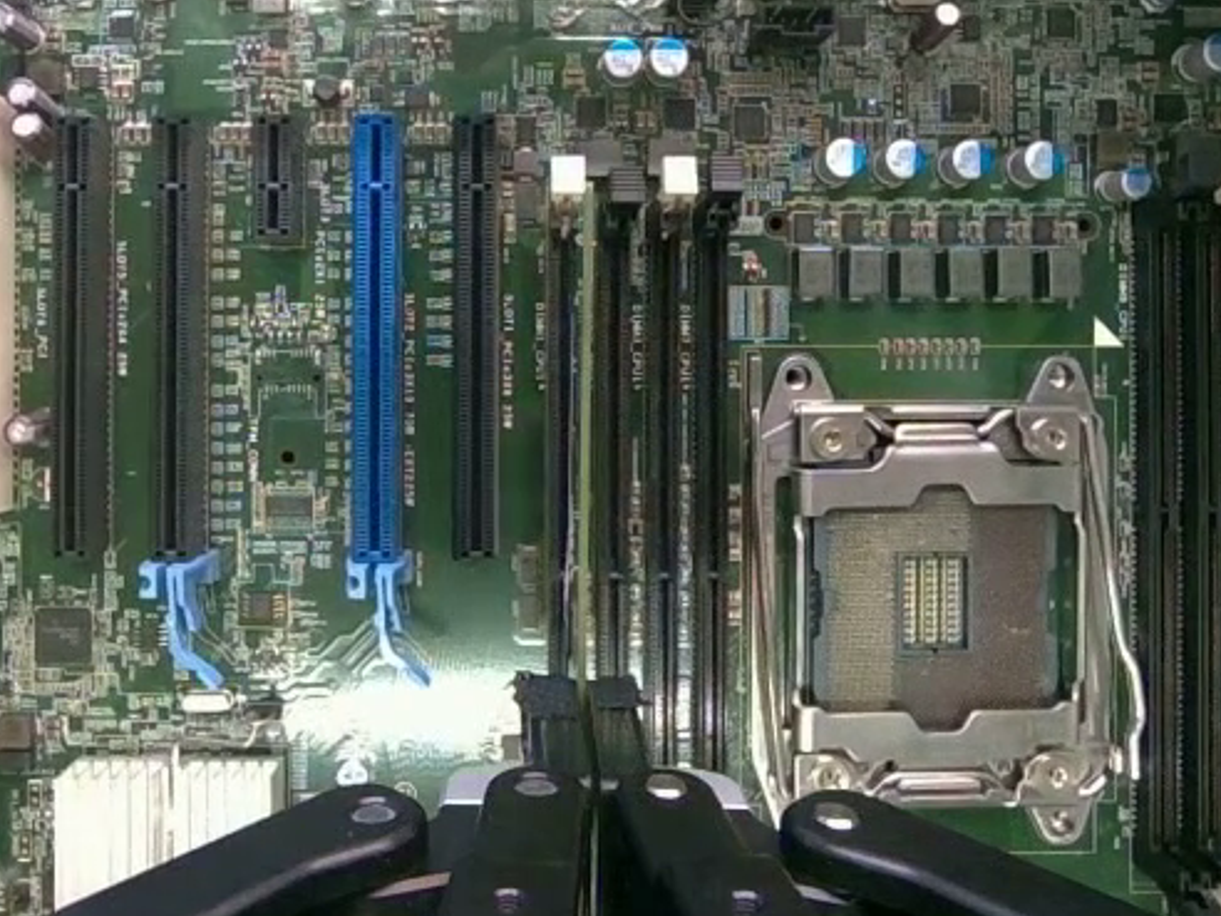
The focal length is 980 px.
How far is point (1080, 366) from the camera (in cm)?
20.8
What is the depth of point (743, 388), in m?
0.206
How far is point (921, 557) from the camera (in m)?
0.204
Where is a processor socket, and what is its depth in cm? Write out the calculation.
Pixel: (944, 594)
Edge pixels: (943, 801), (947, 402)
Size in the image = √((947 − 943)² + (801 − 402)²) = 399 px
Physical size ≈ 8.3 cm
Depth = focal length × physical size ÷ size in the image = 980 × 8.3 ÷ 399 = 20.4 cm
